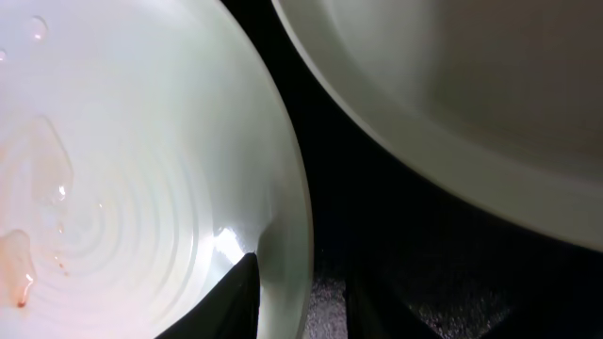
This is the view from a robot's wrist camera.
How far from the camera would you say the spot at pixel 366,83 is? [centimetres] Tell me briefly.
It's roughly 8.7 centimeters from the lens.
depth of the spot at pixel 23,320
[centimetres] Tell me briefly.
Roughly 12.1 centimeters.
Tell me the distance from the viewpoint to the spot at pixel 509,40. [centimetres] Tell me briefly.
Depth: 8.0 centimeters.
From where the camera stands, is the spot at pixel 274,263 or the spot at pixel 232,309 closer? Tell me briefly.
It looks like the spot at pixel 232,309 is nearer.
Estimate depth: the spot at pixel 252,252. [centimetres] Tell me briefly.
Around 9.1 centimeters.
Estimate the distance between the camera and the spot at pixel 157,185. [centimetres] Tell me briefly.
10.4 centimeters, roughly.
